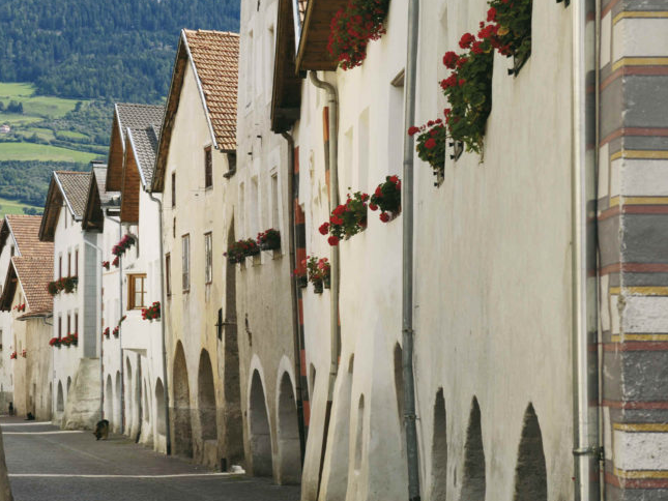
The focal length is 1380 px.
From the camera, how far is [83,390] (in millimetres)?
52221

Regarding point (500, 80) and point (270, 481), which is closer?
point (500, 80)

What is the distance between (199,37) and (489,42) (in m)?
25.2

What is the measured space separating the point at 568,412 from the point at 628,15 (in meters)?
2.17

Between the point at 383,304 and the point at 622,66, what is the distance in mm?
8884

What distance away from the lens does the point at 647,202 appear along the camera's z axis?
6636 millimetres

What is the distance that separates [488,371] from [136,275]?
33.2 metres

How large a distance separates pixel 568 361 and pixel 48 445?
116ft

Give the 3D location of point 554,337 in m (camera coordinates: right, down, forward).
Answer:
(1.24, 0.49, 7.73)

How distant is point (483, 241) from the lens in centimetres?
1004

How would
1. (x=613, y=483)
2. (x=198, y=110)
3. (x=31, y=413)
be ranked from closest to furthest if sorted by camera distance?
1. (x=613, y=483)
2. (x=198, y=110)
3. (x=31, y=413)

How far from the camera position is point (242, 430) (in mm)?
28731

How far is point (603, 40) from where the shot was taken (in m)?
6.94

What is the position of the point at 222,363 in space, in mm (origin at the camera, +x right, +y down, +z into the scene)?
(-2467, 2501, 30304)

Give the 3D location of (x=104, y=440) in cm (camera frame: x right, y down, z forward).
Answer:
(-743, 615, 4440)

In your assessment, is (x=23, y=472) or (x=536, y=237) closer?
(x=536, y=237)

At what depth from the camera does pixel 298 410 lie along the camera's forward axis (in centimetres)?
2320

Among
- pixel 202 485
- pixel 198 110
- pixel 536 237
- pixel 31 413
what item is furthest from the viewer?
pixel 31 413

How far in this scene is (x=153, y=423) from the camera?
38731 millimetres

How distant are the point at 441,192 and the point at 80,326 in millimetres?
43182

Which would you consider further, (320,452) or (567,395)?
(320,452)

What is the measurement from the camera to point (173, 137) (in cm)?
3618

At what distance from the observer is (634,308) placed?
6607 millimetres
